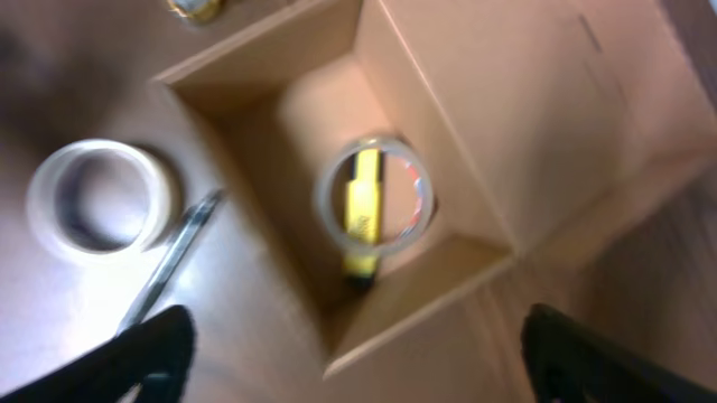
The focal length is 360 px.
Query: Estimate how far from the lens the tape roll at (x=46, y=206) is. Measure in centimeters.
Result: Roughly 27.0 cm.
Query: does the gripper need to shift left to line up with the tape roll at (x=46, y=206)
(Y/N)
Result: Y
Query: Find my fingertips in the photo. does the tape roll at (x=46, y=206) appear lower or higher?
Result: Higher.
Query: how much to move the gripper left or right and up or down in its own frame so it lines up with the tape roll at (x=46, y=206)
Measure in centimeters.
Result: 23.3 cm to the left, 4.6 cm down.
